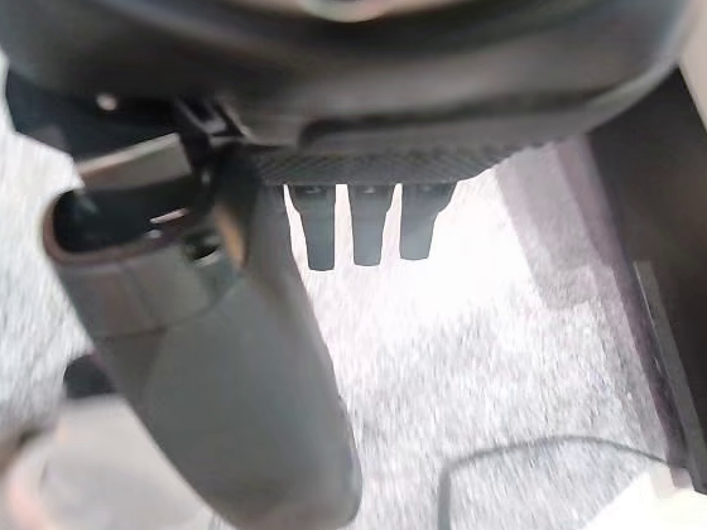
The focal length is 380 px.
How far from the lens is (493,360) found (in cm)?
52.5

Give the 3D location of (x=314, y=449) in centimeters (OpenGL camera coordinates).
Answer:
(-0.9, -4.2, -8.2)

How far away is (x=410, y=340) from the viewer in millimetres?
499

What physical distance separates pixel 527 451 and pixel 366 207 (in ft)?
1.759

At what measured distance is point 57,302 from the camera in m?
0.399

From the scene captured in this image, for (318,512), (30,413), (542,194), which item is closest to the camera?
(318,512)

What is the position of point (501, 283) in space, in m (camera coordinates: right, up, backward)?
(0.215, -0.028, -0.559)

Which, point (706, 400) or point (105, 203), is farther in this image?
point (706, 400)

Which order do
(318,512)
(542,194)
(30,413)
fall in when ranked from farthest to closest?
(542,194), (30,413), (318,512)

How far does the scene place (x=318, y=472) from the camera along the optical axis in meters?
0.085

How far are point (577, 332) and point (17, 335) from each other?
72.1 centimetres

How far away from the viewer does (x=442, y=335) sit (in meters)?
0.513

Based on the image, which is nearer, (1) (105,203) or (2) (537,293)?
(1) (105,203)

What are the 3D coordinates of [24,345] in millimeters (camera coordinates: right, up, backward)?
(-349, -85, -378)

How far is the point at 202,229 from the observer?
2.10 inches

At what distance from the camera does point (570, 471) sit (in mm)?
523

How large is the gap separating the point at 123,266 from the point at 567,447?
2.094ft

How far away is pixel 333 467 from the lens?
88 millimetres

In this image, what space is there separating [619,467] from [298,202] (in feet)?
2.201

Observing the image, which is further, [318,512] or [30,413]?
[30,413]

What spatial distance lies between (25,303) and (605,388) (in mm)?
764

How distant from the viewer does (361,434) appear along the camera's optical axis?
0.455m

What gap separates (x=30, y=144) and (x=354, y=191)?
1.690ft
